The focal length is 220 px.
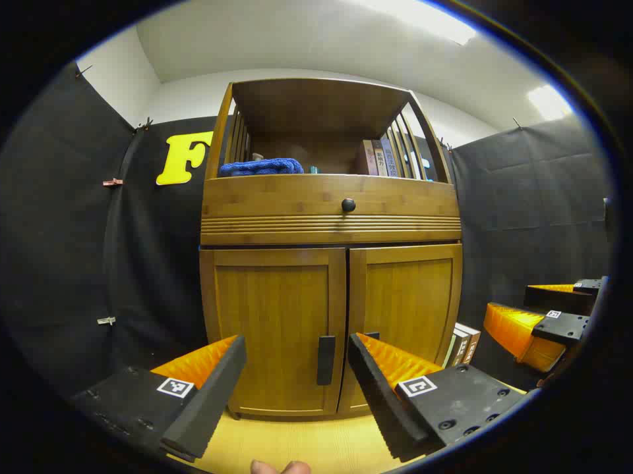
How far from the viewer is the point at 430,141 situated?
1.542ft

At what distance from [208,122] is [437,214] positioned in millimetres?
1125

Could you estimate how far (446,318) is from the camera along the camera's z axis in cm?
39.8

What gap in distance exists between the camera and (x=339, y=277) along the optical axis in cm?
38.8

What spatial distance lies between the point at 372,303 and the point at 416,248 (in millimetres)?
155

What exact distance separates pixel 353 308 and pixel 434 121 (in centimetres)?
159.8

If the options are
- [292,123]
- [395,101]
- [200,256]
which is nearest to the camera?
[200,256]

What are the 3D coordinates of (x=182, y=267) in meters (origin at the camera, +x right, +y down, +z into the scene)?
(-0.552, 0.144, 0.737)

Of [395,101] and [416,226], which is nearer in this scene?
[416,226]

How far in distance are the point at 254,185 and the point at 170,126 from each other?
3.110ft

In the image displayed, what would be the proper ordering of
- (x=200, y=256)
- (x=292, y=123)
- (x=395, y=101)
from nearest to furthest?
(x=200, y=256) → (x=395, y=101) → (x=292, y=123)

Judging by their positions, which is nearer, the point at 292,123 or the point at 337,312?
the point at 337,312

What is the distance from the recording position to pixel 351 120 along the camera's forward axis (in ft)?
2.345

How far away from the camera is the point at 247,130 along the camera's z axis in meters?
0.731

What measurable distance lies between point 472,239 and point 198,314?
1.478 meters

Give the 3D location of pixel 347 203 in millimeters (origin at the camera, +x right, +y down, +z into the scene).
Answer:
(58, -71, 380)

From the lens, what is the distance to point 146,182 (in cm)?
71.2

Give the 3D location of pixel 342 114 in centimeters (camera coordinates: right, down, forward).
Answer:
(11.1, -52.5, 66.8)

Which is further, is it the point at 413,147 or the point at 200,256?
the point at 413,147

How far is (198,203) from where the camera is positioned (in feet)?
2.538

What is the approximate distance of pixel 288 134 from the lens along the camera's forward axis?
32.32 inches

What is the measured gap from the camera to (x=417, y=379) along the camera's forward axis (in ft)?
0.228

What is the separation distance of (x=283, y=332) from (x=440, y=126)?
1.714 metres
